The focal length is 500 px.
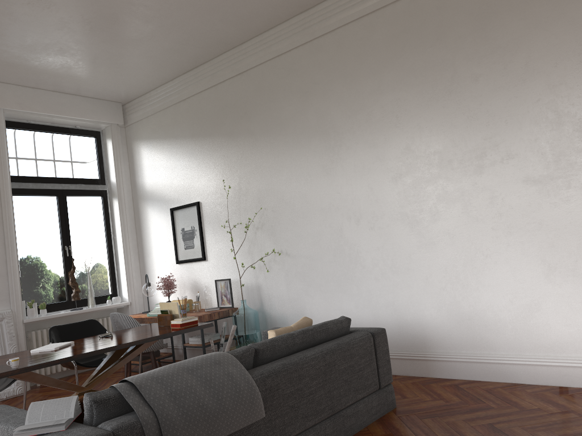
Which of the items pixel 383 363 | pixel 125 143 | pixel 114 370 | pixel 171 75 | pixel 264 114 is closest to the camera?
pixel 383 363

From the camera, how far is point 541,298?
4178 mm

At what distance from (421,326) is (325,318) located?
3.78 feet

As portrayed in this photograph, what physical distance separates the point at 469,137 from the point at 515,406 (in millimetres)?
2279

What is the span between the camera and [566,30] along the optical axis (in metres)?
3.98

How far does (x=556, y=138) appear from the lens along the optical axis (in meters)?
4.06

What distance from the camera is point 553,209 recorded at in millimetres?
4095

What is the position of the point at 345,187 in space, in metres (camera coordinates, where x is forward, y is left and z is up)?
(5.38, -0.58, 0.45)

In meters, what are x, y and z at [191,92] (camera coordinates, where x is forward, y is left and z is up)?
(6.91, 1.36, 1.88)

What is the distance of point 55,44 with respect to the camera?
5682 millimetres

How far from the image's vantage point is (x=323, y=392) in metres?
3.39

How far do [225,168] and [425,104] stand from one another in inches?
111

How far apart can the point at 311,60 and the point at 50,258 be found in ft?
15.0

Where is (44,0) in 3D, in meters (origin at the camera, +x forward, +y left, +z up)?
(4.78, 2.34, 2.17)

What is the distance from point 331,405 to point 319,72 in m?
3.60

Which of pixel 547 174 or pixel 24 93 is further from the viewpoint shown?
pixel 24 93

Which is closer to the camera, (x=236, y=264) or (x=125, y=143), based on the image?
(x=236, y=264)

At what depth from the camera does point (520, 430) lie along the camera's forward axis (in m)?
3.31

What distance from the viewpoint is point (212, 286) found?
268 inches

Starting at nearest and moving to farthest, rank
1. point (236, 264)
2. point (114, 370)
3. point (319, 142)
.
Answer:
point (114, 370) → point (319, 142) → point (236, 264)

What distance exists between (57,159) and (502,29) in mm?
6139

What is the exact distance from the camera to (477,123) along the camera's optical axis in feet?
14.6

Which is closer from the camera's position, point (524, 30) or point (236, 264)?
point (524, 30)
